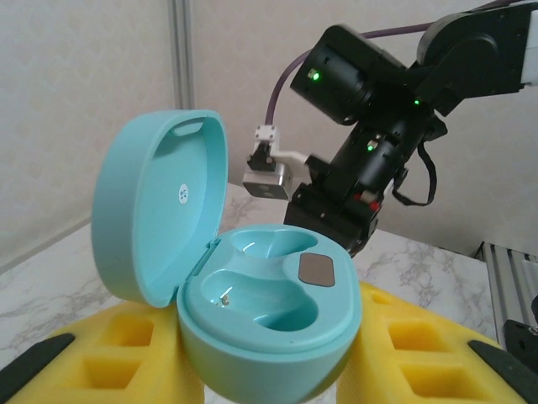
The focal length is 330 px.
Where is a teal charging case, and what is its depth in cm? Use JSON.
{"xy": [266, 295], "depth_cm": 7.3}
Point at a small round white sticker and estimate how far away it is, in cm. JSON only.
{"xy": [183, 191], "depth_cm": 9.0}
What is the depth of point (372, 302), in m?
0.073
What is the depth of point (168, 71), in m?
0.753
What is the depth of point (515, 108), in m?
0.540
